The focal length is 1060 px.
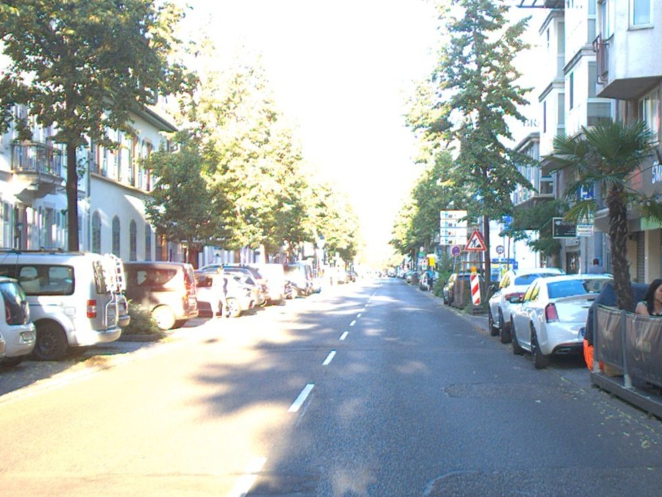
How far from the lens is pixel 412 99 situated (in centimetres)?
4167

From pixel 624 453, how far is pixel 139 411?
18.6 ft

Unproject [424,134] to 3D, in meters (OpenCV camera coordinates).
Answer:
(3.60, -4.20, 40.82)

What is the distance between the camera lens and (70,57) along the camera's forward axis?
2729 centimetres

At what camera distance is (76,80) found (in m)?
23.7

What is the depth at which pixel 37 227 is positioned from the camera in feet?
122

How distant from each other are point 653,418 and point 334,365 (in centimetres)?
732

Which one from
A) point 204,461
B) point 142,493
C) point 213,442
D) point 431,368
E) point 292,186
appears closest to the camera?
point 142,493

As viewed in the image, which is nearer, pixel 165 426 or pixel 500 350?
pixel 165 426

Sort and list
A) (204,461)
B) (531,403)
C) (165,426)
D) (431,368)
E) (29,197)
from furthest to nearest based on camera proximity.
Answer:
(29,197)
(431,368)
(531,403)
(165,426)
(204,461)

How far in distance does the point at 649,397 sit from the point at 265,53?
138 ft

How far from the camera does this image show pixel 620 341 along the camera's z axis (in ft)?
43.1

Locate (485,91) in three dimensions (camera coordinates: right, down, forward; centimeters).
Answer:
(581, -560, 3976)

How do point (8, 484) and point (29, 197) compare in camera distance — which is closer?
point (8, 484)

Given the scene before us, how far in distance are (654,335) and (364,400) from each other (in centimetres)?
366

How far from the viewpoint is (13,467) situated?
882cm

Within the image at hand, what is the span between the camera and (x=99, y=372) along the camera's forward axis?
17.8 m

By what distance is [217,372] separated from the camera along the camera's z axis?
16868 mm

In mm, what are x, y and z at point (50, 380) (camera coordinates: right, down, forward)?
(-4160, 1876, 16165)

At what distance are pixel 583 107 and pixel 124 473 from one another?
2996cm

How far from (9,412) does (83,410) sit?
808 mm

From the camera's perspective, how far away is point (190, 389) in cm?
1438

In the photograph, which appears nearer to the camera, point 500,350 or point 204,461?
point 204,461
